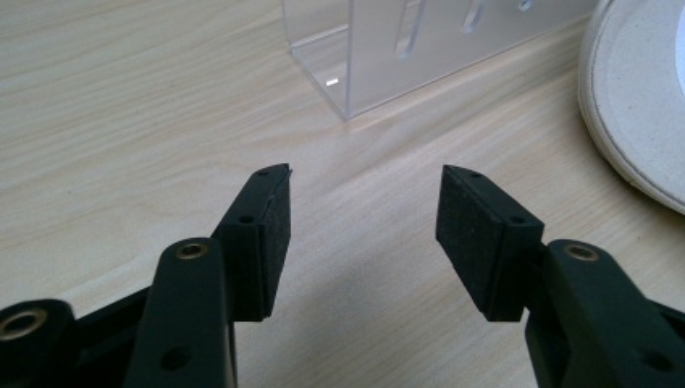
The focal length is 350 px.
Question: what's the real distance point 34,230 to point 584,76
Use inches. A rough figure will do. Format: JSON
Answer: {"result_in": 10}

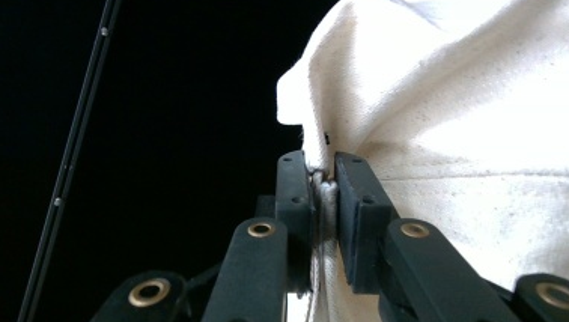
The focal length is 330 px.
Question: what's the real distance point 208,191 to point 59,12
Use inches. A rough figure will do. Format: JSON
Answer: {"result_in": 27}

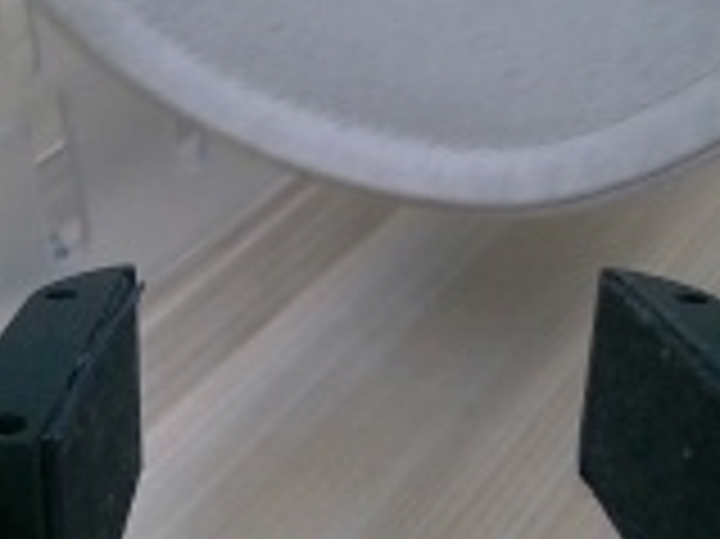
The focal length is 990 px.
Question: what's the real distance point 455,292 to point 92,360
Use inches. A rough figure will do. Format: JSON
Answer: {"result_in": 7}

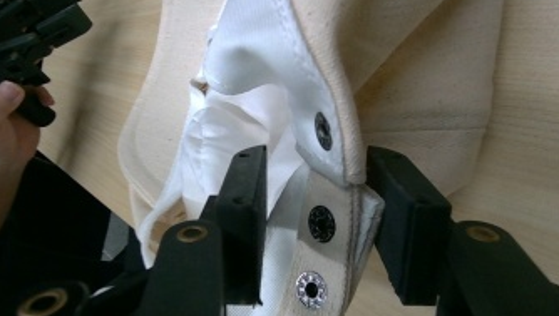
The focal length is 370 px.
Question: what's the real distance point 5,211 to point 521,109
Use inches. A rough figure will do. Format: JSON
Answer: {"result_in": 19}

